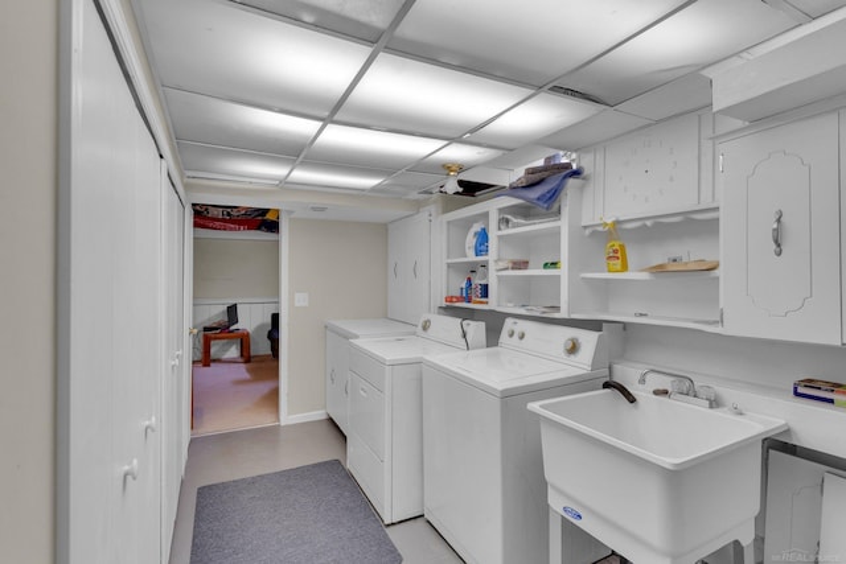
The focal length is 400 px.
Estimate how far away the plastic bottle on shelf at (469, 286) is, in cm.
316.0
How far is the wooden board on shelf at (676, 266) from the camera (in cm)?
168.7
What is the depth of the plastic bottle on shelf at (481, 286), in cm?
294.9
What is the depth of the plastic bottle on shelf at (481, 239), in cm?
292.5
